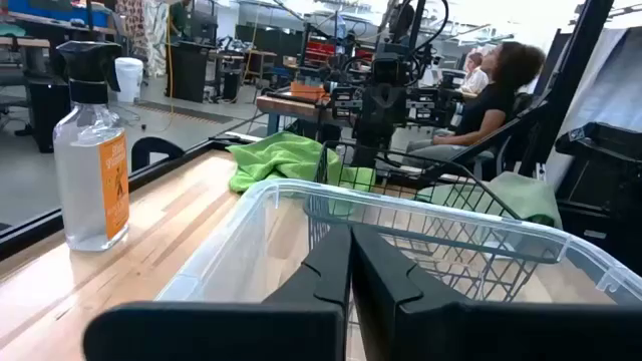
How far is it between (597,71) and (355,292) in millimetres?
4323

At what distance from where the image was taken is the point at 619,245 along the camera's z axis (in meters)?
0.739

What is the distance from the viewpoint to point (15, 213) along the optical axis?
189.8 centimetres

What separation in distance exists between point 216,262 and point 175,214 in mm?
371

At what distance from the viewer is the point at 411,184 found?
0.769 meters

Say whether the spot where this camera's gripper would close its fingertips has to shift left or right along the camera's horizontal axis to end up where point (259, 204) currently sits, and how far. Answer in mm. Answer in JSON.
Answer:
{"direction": "left", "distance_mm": 56}

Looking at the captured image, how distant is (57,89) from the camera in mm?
2680

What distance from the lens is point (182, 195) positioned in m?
0.551

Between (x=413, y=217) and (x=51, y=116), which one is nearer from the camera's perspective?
(x=413, y=217)

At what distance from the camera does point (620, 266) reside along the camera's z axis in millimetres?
214

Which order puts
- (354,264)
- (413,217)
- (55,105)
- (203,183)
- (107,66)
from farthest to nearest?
(55,105) > (203,183) > (107,66) > (413,217) > (354,264)

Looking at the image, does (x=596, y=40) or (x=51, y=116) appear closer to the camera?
(x=596, y=40)

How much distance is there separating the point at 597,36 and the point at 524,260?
62.4cm

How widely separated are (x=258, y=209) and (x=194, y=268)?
0.082 meters

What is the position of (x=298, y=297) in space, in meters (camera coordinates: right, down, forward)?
(-0.005, 0.021, 0.060)

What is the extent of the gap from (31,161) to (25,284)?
9.950 ft

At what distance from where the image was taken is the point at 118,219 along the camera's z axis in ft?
1.279

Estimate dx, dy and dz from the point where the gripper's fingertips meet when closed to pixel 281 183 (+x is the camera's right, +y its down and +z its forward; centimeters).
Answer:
(-4.4, -1.9, 15.2)

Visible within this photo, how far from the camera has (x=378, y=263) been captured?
76mm

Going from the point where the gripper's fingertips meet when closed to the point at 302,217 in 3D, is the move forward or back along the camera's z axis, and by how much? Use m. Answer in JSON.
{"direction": "forward", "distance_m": 0.159}

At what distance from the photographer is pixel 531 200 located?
1.732ft

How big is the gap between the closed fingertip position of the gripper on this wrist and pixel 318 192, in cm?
15.4

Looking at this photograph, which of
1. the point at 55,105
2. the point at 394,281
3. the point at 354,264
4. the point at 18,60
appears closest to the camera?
the point at 394,281

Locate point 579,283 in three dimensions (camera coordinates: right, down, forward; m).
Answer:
(0.184, 0.072, 0.231)

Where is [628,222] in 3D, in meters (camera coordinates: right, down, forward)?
(0.692, 0.088, 0.728)

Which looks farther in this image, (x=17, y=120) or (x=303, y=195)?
(x=17, y=120)

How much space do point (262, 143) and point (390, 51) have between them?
0.309 m
